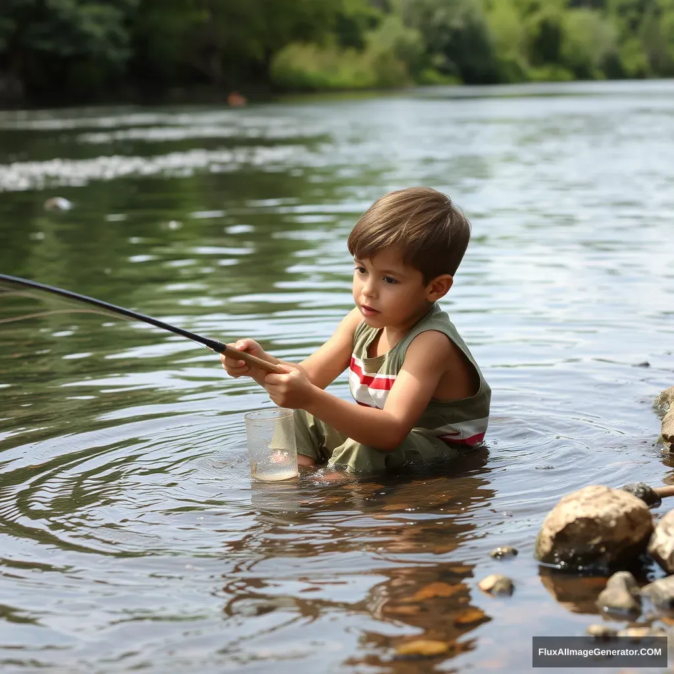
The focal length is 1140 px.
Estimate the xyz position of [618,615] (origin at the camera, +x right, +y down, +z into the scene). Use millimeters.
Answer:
(695, 688, 2824)

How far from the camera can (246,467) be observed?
434 centimetres

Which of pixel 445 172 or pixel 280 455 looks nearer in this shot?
pixel 280 455

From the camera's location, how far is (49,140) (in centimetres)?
2719

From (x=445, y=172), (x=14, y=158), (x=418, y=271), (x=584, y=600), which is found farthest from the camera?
(x=14, y=158)

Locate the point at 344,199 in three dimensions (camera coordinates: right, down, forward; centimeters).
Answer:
(10, -176, 1470)

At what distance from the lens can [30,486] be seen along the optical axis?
4.11m

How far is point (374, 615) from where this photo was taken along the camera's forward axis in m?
2.89

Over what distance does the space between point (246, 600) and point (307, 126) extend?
31.1 metres

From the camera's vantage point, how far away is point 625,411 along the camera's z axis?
4.96 metres

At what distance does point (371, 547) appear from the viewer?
337cm

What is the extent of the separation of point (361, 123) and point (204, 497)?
3110cm

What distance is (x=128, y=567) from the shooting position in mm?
3291

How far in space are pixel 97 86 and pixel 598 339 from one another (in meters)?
53.6

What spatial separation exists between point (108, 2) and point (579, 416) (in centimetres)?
5361

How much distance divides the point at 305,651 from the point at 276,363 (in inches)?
56.6

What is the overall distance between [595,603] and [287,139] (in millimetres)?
25635

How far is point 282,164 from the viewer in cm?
2106

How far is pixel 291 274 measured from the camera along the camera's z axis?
29.3ft

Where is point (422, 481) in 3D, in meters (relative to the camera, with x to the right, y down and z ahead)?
(0.30, 0.51, 4.05)

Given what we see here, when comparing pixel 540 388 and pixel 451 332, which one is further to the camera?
pixel 540 388

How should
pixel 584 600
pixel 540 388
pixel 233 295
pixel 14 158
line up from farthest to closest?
pixel 14 158 > pixel 233 295 > pixel 540 388 > pixel 584 600

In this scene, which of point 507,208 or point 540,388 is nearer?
point 540,388
